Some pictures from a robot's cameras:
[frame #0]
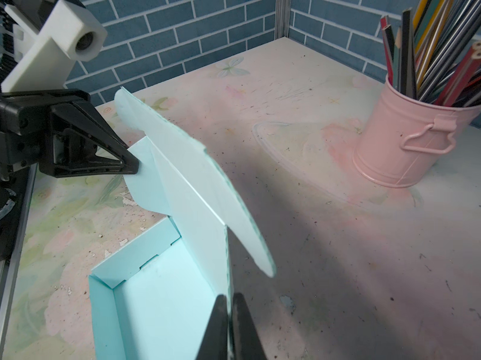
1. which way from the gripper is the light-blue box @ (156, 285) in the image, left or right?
Left.
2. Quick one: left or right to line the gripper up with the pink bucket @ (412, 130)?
Right.
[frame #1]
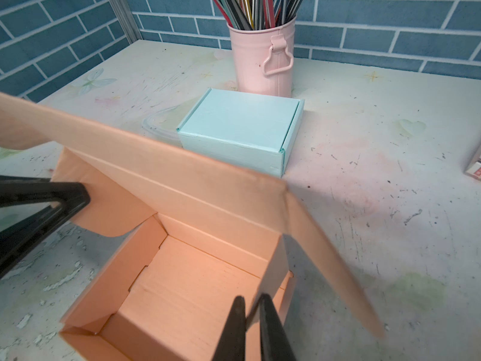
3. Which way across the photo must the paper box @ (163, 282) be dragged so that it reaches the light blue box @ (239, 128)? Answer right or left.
Right.
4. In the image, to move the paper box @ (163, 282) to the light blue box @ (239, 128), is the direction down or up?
Up.
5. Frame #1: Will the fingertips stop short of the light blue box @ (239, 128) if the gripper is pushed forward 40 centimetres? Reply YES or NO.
NO.
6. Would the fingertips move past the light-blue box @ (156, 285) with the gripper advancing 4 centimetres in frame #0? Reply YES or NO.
NO.
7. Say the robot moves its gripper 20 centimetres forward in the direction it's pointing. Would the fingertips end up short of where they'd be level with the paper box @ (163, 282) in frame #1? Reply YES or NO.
NO.
